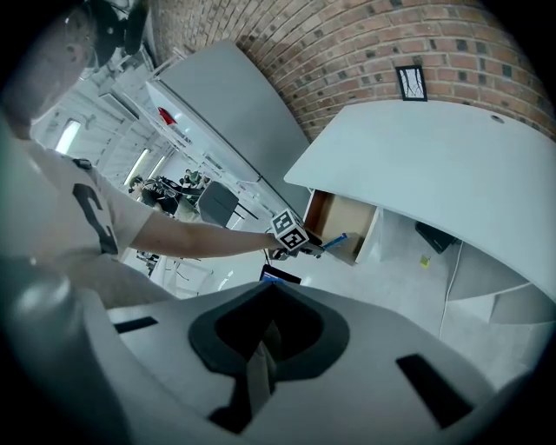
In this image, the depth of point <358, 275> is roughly 77.4 centimeters.
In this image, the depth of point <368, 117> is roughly 39.4 centimeters.
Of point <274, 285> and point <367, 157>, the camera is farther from point <367, 157>.
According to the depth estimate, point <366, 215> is 46.9 centimeters from the camera.
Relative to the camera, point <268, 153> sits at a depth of 79.3 centimeters.
